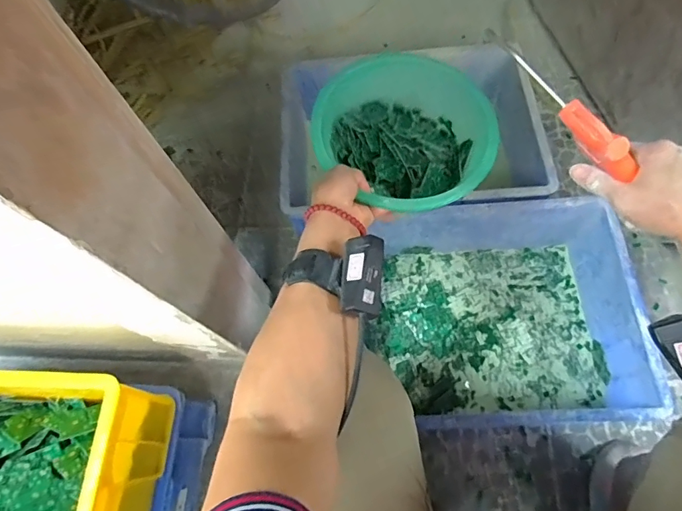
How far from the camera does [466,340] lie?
78.3 cm

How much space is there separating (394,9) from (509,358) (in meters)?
0.996

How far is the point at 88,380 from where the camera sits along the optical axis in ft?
1.688

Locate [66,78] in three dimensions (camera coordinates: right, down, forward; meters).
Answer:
(-0.183, -0.119, 0.308)

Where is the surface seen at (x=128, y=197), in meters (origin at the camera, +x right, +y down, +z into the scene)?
(-0.171, -0.047, 0.368)

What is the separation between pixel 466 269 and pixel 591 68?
0.533 meters

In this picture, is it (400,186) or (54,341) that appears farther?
(54,341)

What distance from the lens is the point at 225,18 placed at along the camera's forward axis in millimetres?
1241

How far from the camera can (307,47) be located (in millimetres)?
1173

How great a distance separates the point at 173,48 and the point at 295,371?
113.8 cm

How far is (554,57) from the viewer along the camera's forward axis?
3.358 ft

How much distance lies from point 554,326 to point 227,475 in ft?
2.209

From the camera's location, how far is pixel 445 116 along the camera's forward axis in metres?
0.616

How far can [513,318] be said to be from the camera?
801 mm

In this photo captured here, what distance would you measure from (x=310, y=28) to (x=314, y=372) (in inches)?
42.95

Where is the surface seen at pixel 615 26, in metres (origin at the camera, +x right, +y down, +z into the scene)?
(0.545, -0.454, 0.855)

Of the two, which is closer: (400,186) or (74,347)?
(400,186)

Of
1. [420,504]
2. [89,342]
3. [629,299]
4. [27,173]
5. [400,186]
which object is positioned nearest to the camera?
[27,173]

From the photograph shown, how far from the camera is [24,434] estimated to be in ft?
1.853

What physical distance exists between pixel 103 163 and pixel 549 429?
0.758 m

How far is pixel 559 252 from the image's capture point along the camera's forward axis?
84.8cm

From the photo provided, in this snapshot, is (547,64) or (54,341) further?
(547,64)

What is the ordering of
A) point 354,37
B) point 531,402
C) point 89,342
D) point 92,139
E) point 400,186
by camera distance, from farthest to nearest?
point 354,37
point 89,342
point 531,402
point 400,186
point 92,139
